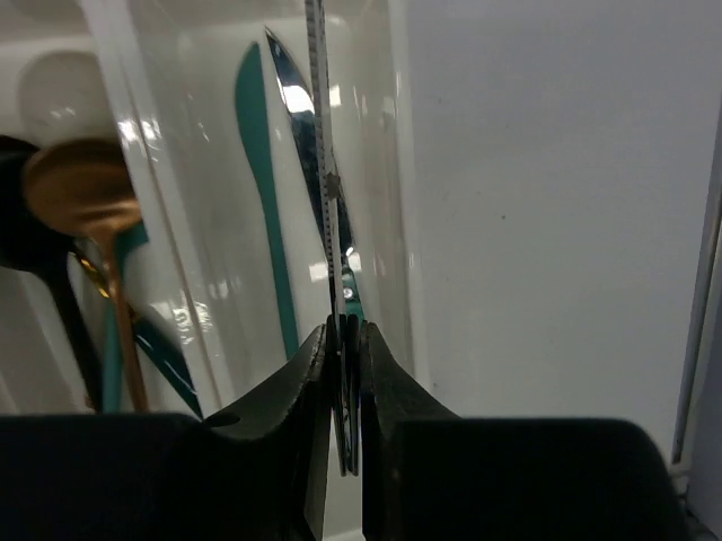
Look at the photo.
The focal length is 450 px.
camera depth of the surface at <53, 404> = 23.0 cm.
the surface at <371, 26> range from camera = 20.7 cm.
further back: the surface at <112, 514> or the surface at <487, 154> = The surface at <487, 154>.
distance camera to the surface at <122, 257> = 22.0 cm.
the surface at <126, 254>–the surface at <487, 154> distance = 20.0 cm.
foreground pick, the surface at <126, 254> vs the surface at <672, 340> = The surface at <126, 254>.
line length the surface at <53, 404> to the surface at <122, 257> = 8.7 cm.
